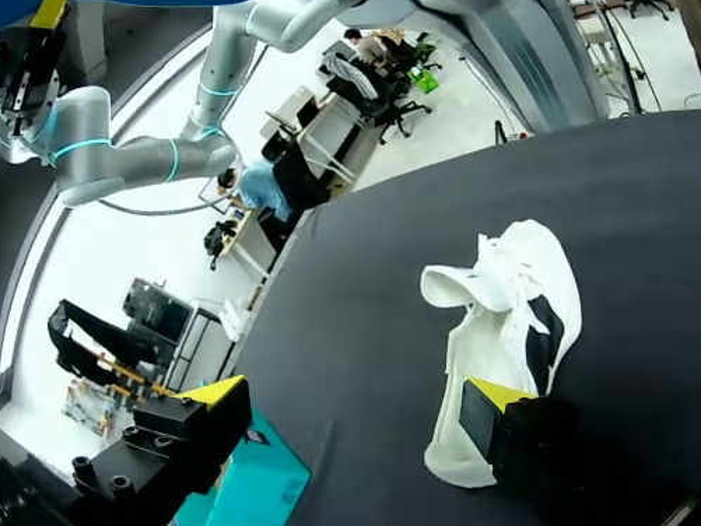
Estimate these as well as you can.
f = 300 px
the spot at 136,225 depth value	2.415 m.
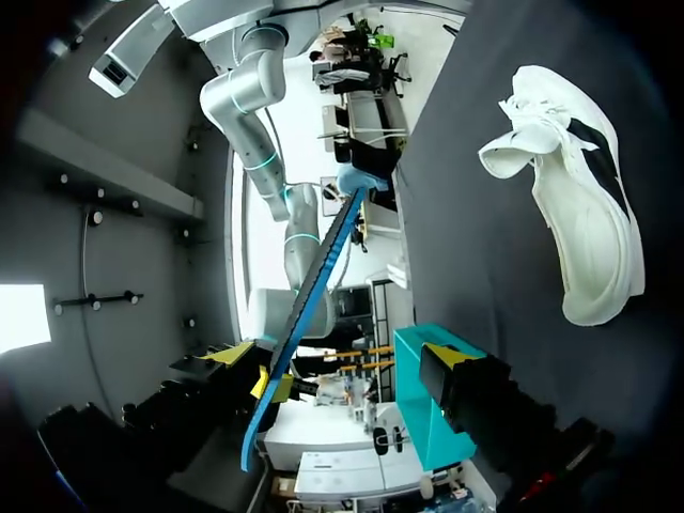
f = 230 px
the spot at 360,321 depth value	2.813 m.
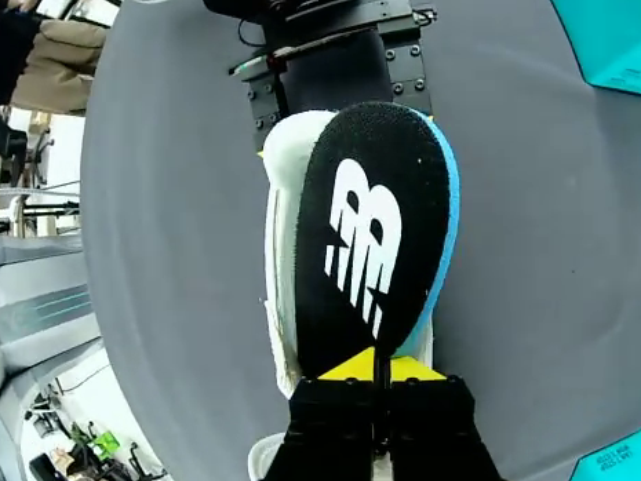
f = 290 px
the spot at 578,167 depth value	0.152 m.
